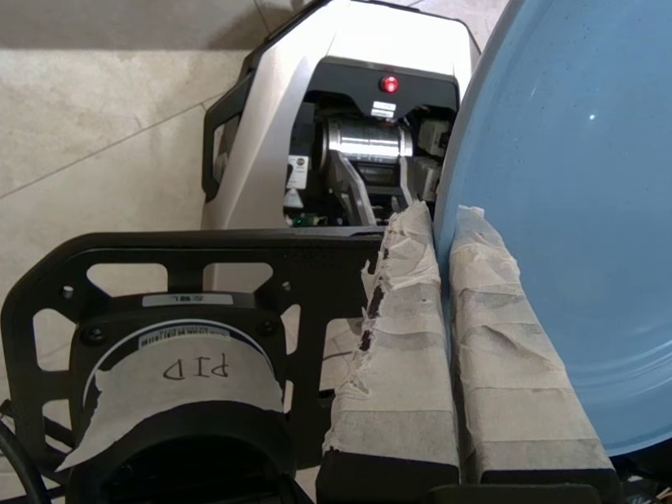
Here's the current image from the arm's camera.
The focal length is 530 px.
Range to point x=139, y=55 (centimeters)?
100.8 centimeters.
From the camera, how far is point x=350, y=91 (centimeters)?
90.5 centimeters.
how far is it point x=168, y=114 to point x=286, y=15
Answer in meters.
0.297 meters.
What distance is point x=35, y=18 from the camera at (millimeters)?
948 millimeters.
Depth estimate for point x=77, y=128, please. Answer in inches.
40.9 inches.
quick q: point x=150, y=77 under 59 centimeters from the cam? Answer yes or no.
No.
